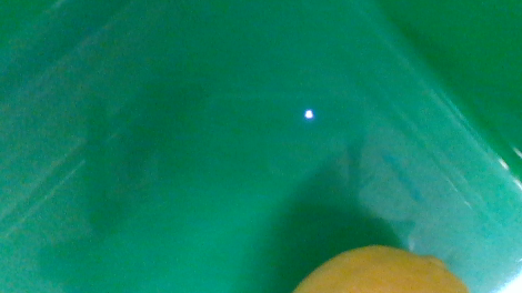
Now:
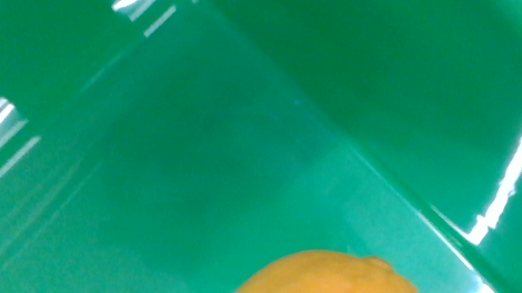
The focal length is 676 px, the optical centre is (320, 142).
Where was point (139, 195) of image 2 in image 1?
[158, 127]
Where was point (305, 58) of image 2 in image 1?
out of view
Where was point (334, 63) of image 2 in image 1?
out of view
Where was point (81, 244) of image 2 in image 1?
[79, 185]
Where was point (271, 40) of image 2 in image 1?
out of view
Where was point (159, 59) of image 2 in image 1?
out of view
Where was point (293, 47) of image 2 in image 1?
out of view
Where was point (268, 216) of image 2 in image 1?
[322, 167]
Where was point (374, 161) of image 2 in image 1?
[465, 105]
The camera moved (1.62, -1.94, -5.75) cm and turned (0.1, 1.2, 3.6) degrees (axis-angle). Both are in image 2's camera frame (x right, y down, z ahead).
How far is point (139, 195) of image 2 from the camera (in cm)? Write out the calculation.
In image 1: (158, 127)
Lens distortion: small
Without the rotation = (158, 127) rotated by (-0.1, -1.2, -3.6) degrees = (142, 139)
Disparity in y = 139 - 195 = -56 px
Pixels from centre = 139 - 142 = -3 px
Depth = (focal length × move down - pixels from centre × move ahead) / disparity = (676 × (-1.94) - (-3) × (-5.75)) / (-56) = (-1311.44 - 17.25) / (-56) = -1328.69 / (-56) = 23.7 cm
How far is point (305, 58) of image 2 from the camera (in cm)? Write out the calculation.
In image 1: out of view, so can't triangulate
Estimated depth ≈ 22.1 cm
